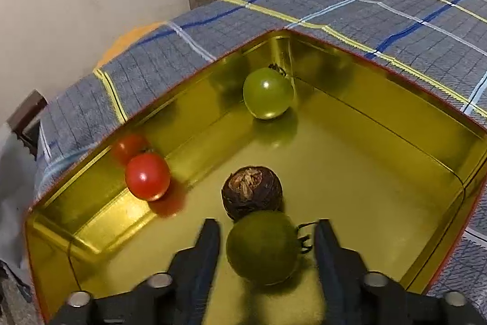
If the arm picks up objects in order from the right of the image to the left, which does it grab first, the green fruit at (264, 247) or the red tomato at (147, 171)? -> the green fruit
Which way does the dark brown fruit at (253, 188) slide in the picture if it's pulled toward the red tomato at (147, 171), left or right? -> left
